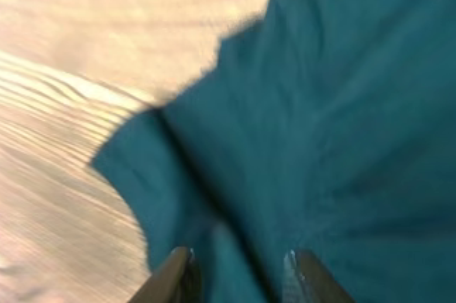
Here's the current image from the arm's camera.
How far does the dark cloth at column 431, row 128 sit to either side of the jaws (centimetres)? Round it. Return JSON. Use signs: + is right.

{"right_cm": 9}

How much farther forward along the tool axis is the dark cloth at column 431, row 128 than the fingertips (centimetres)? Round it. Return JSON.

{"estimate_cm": 12}

